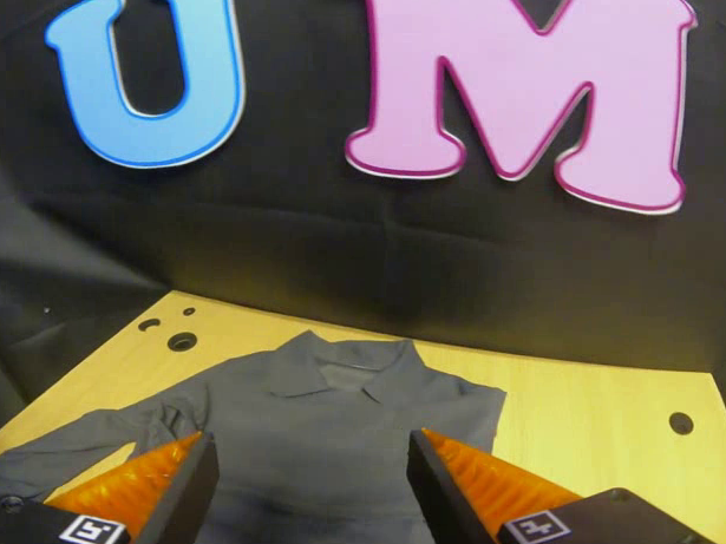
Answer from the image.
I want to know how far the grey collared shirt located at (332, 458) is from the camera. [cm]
I'd say 41.4 cm.

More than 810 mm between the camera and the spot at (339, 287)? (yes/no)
No.

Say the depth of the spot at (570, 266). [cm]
About 42.7 cm from the camera.

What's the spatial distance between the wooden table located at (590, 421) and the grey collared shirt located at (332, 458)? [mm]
Estimated: 391 mm.

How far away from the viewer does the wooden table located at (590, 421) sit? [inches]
Somewhere near 18.2 in.

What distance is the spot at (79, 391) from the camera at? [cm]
46.4 cm from the camera.

